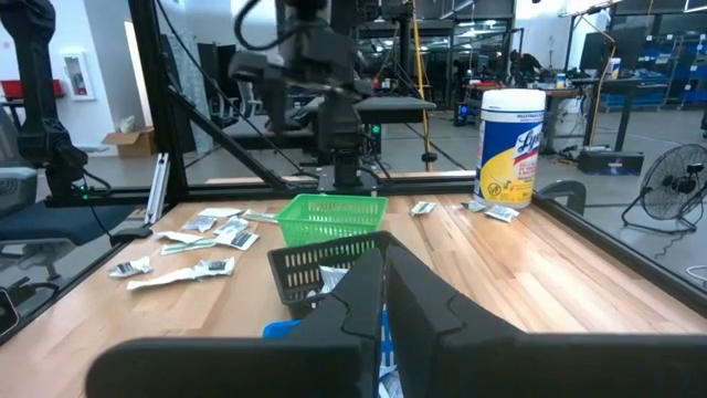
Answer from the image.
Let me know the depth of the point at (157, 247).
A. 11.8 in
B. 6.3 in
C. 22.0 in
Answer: C
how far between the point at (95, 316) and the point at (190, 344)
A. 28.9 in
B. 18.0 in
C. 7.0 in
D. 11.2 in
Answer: B
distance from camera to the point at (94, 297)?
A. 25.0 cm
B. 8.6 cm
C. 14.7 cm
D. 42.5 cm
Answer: D
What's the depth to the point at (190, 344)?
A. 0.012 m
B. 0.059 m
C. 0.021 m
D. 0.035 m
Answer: D
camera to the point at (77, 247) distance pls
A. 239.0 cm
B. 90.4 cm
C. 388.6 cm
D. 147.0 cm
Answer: B
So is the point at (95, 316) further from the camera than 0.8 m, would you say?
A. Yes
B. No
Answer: B
